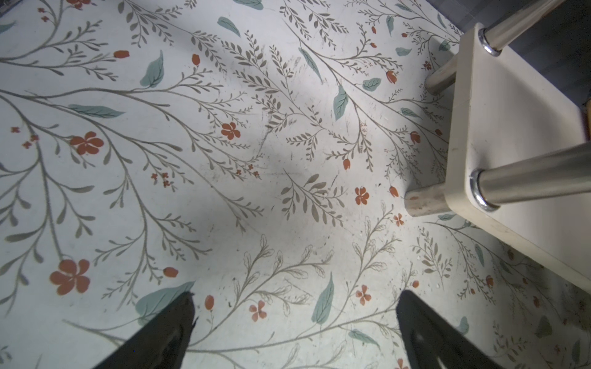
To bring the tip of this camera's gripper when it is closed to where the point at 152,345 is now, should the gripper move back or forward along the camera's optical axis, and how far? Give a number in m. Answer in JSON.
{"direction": "back", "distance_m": 0.027}

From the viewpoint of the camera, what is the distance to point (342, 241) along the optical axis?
0.582 feet

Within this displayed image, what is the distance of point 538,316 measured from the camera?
236 mm

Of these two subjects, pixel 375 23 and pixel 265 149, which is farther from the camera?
pixel 375 23

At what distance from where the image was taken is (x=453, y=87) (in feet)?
0.94

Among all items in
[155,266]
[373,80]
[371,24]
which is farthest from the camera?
[371,24]

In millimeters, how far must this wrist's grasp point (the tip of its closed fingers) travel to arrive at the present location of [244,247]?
68

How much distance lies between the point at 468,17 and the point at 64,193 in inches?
21.90

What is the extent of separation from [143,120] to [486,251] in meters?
0.35

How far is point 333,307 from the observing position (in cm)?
16.1

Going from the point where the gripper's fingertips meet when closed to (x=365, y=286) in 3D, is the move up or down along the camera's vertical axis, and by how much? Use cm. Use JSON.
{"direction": "down", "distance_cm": 2.9}

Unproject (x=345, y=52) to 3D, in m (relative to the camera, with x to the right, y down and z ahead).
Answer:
(0.055, -0.139, 0.232)

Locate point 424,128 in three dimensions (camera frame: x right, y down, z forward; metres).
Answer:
(0.153, -0.062, 0.246)

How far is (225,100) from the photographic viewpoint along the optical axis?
17.2 cm

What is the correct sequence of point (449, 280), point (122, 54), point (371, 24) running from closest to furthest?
1. point (122, 54)
2. point (449, 280)
3. point (371, 24)

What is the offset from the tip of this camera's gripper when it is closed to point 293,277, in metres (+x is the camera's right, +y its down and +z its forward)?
(-0.001, 0.015, 0.063)

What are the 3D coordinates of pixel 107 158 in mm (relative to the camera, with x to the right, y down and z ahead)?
(-124, -16, 136)

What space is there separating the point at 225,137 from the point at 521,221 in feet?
0.78

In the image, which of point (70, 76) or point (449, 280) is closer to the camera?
point (70, 76)

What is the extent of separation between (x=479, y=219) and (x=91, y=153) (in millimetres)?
273

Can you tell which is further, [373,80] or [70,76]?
[373,80]

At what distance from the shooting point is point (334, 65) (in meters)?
0.22

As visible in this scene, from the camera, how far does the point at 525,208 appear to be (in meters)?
0.17

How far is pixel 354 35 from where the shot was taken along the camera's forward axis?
24.4cm

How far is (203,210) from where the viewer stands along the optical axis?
0.15 metres

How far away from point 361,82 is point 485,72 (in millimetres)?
112

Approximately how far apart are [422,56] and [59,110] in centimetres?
37.3
